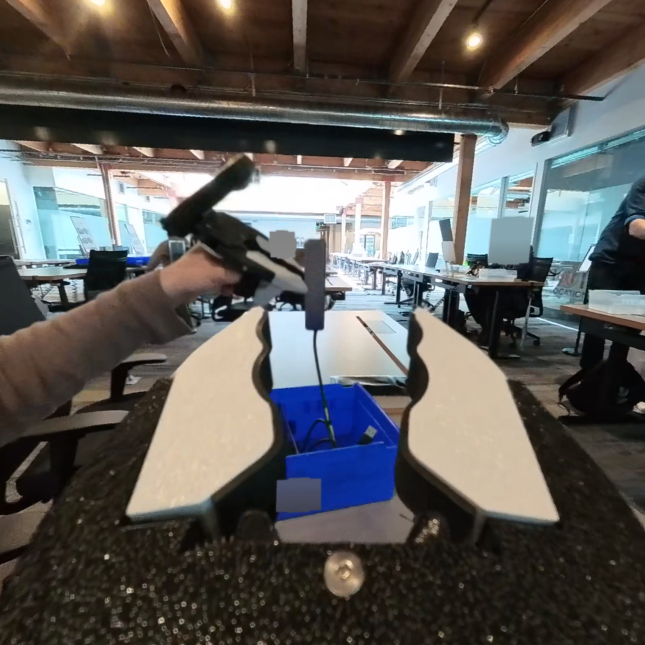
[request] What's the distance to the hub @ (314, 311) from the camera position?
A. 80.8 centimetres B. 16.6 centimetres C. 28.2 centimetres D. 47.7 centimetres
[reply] D
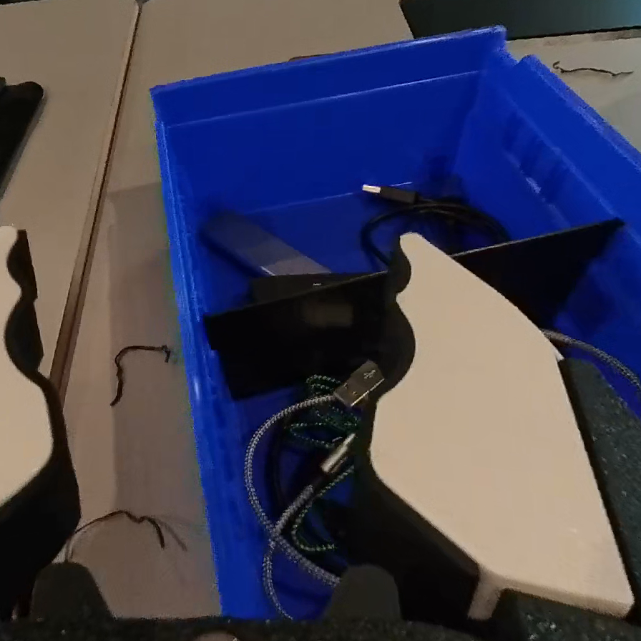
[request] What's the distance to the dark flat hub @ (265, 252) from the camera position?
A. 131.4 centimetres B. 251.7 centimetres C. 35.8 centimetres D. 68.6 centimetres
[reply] C
